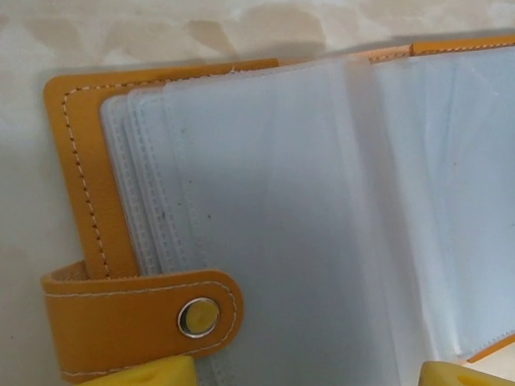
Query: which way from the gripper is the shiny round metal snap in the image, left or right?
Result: Left
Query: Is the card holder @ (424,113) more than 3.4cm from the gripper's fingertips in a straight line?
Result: Yes
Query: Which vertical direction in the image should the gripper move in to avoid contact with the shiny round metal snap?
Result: Down
